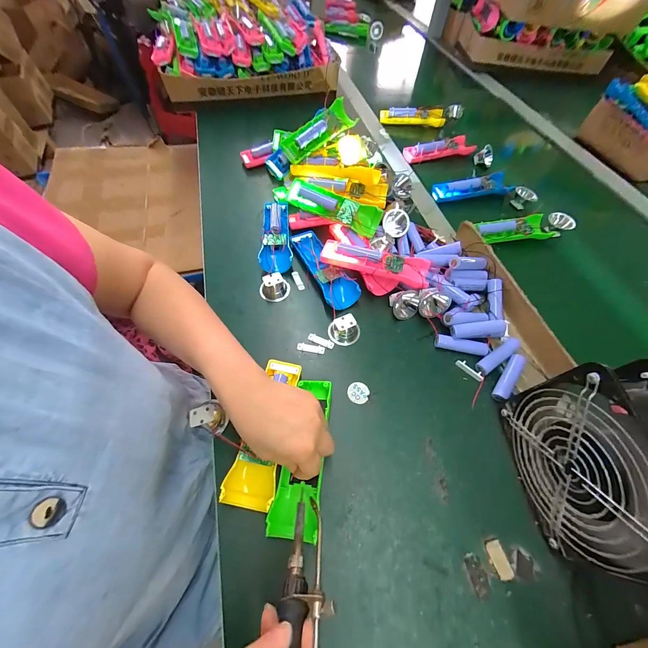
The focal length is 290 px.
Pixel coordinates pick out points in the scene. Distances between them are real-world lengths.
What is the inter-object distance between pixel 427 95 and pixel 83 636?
1400 mm

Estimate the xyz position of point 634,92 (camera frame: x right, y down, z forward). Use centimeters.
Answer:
(65.0, -48.5, 60.0)

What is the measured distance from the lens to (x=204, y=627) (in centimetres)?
29.9

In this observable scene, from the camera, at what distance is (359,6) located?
1.407 meters

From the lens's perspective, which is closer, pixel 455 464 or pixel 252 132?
pixel 455 464

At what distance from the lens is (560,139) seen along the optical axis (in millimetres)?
656

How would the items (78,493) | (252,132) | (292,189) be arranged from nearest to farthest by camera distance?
(78,493) < (292,189) < (252,132)

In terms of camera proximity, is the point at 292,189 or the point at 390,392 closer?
the point at 390,392

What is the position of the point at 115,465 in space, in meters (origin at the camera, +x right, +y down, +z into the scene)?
(-0.138, 0.094, 0.190)

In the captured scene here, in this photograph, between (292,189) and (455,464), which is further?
(292,189)

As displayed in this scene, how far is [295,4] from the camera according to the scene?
908mm

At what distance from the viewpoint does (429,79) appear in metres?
1.007

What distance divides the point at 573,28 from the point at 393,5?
3.230 ft

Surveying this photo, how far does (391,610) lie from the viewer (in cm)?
25.6

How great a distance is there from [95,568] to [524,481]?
37.2cm

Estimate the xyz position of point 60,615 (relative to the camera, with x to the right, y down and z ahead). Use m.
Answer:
(-0.139, 0.154, 0.152)

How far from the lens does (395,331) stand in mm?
407

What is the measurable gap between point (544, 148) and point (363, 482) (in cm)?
142.1

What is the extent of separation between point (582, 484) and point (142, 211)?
3.443 ft

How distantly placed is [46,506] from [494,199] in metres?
0.730

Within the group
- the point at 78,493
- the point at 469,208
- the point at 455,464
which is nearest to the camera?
the point at 78,493

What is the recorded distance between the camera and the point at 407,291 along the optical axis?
40.9 cm

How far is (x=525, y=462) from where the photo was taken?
30.1cm
